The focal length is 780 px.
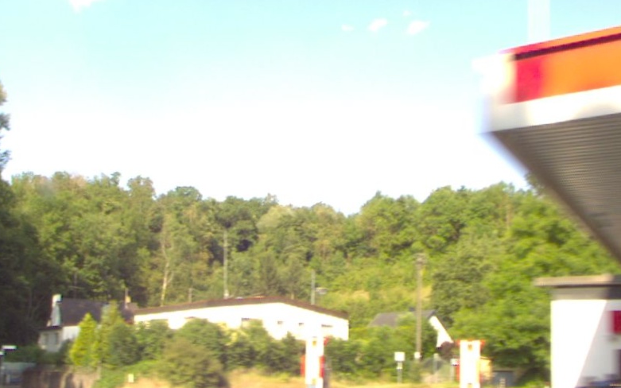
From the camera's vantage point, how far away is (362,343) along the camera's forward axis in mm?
72629

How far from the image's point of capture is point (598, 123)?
410 inches

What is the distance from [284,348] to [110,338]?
13874 mm

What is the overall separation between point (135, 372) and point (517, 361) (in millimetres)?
30152

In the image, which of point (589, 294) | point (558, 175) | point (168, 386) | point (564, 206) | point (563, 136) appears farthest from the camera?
point (168, 386)

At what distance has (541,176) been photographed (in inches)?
499

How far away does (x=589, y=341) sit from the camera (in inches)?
915

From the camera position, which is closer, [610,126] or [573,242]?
[610,126]

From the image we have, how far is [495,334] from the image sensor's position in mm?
60844

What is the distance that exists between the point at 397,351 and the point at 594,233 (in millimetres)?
54889

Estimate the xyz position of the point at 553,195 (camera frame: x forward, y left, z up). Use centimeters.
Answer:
(1339, -390, -7)

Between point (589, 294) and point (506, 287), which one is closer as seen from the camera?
point (589, 294)

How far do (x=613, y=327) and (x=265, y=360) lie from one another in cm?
3761

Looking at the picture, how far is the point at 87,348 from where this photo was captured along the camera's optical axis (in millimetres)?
59475

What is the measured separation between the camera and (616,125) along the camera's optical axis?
10420 mm

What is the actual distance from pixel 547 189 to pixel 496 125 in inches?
139

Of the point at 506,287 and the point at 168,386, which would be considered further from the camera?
the point at 506,287

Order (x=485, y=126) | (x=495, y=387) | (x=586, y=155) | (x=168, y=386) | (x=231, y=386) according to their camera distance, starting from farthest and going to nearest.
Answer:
(x=495, y=387) → (x=231, y=386) → (x=168, y=386) → (x=586, y=155) → (x=485, y=126)

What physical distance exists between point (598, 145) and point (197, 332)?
44.8m

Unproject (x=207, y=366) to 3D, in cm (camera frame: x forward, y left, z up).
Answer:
(4433, 600, -964)

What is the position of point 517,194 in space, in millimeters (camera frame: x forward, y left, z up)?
(65230, -16294, -268)

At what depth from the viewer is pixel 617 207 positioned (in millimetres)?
15269

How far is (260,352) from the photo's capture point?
57416mm
